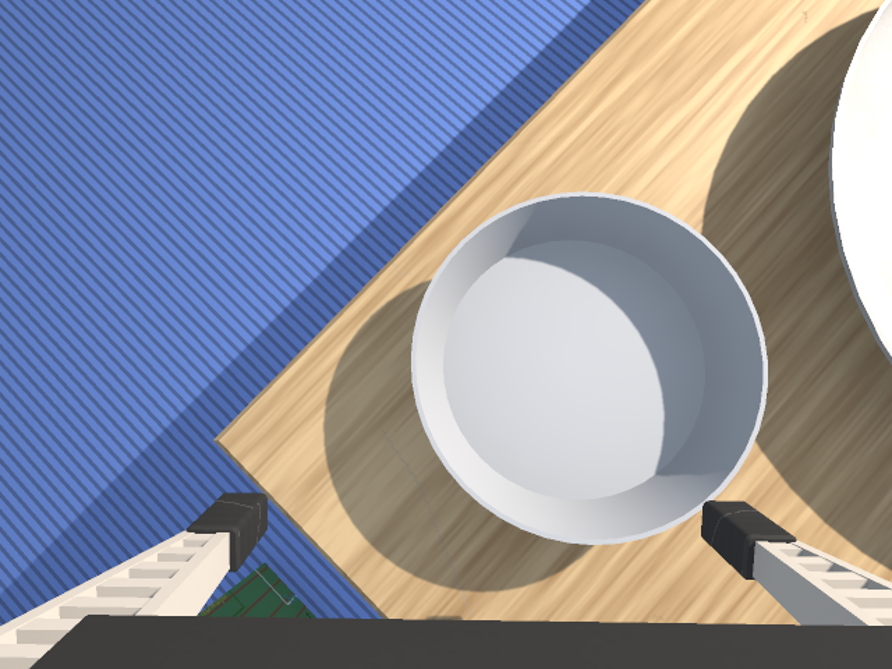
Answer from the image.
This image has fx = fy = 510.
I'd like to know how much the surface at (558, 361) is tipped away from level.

Roughly 0 degrees

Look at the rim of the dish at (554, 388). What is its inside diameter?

Roughly 0.091 metres

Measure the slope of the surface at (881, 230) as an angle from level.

Roughly 0 degrees

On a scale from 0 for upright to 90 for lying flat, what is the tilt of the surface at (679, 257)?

Roughly 20 degrees

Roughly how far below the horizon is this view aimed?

Roughly 82 degrees

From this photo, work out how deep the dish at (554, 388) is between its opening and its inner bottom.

Roughly 0.018 metres

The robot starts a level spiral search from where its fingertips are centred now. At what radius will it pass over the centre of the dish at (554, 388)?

Roughly 0.044 metres

